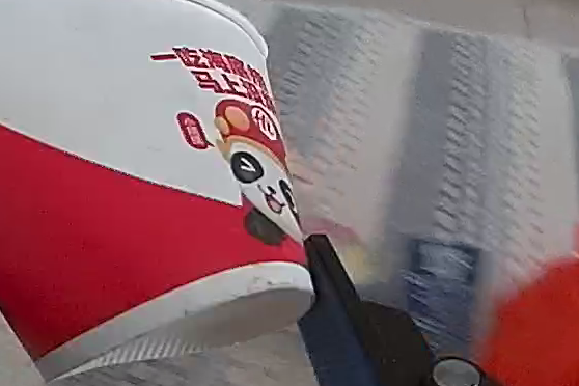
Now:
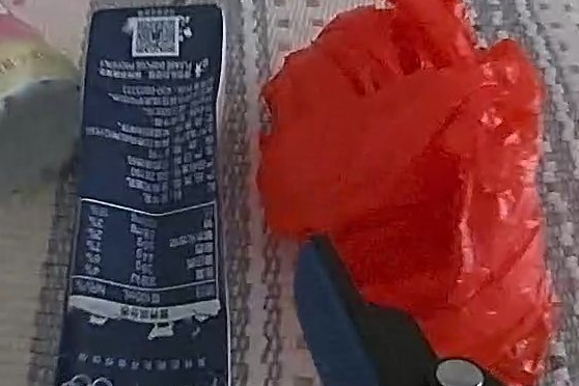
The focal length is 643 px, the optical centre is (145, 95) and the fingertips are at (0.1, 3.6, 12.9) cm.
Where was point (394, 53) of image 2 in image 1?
out of view
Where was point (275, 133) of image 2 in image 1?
[499, 335]
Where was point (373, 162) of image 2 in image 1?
[553, 365]
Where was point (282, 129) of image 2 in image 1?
[504, 334]
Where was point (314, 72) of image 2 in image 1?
[529, 298]
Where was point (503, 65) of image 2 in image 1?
out of view
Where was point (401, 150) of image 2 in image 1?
[572, 360]
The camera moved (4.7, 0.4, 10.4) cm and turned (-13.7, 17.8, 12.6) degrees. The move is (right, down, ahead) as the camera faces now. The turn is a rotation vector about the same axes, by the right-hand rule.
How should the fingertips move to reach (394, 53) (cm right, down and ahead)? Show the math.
In image 1: out of view, so can't triangulate
Estimated depth ~ 17.8 cm
Right of the camera ~ 7.3 cm
Down from the camera ~ -1.2 cm
Offset = (right, down, depth) - fingertips = (7.3, -1.2, 17.8) - (0.1, 3.6, 12.9) = (7.2, -4.8, 4.9) cm
Would the fingertips close on that exact spot? no
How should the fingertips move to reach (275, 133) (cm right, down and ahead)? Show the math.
In image 1: (499, 335)
Lens distortion: too large to triangulate
Estimated depth ~ 18.7 cm
Right of the camera = (x - centre x) * depth / focal length = (275 - 145) * 18.7 / 643 = 3.8 cm
Down from the camera = (y - centre y) * depth / focal length = (133 - 95) * 18.7 / 643 = 1.1 cm
Offset = (right, down, depth) - fingertips = (3.8, 1.1, 18.7) - (0.1, 3.6, 12.9) = (3.7, -2.5, 5.8) cm
Would the fingertips close on that exact spot? no
